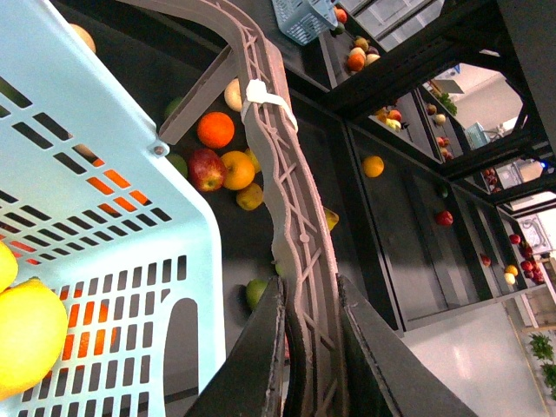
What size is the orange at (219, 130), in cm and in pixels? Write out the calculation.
True span ≈ 7.6 cm
Edges: (197, 130), (234, 130)
Span in the image = 234 − 197 = 37 px
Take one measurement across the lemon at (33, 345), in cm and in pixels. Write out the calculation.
True span ≈ 8.6 cm
Edges: (33, 278), (33, 386)
Span in the image = 386 − 278 = 108 px
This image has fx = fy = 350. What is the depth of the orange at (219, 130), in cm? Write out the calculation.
Distance from the camera = focal length × true span ÷ span in the image = 350 × 7.6 ÷ 37 = 71.9 cm
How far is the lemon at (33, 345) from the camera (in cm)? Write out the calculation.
Distance from the camera = focal length × true span ÷ span in the image = 350 × 8.6 ÷ 108 = 27.9 cm
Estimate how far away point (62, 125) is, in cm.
21.4
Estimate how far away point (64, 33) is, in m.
0.175
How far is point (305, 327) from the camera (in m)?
0.082
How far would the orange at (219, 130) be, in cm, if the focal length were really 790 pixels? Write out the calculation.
Distance from the camera = focal length × true span ÷ span in the image = 790 × 7.6 ÷ 37 = 162.3 cm
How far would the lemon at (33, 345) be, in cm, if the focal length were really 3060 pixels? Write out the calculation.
Distance from the camera = focal length × true span ÷ span in the image = 3060 × 8.6 ÷ 108 = 243.7 cm
